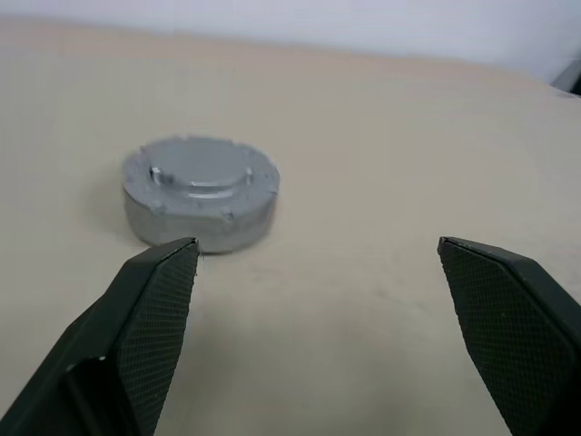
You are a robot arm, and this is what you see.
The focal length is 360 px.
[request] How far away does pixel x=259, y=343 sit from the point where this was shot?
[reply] Approximately 130 millimeters
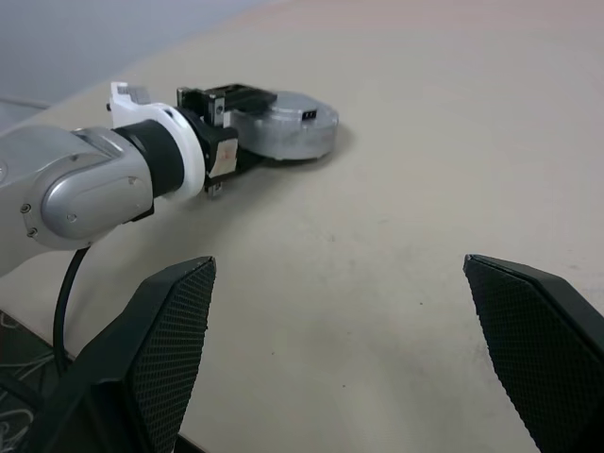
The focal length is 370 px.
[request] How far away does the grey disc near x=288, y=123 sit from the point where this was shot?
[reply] Approximately 254 millimeters
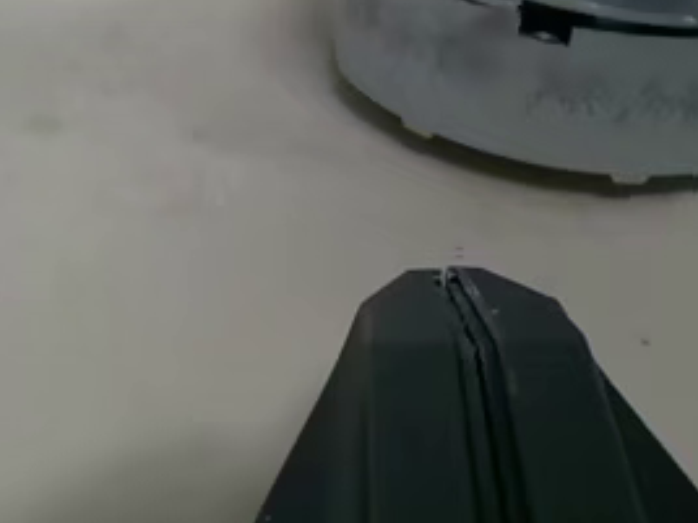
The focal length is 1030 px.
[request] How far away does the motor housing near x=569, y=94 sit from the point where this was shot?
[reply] Approximately 158 millimeters
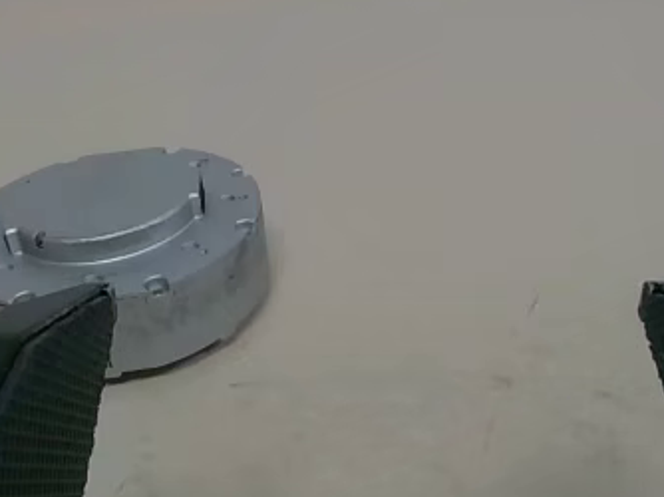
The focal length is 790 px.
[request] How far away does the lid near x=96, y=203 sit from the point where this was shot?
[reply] Approximately 194 millimeters
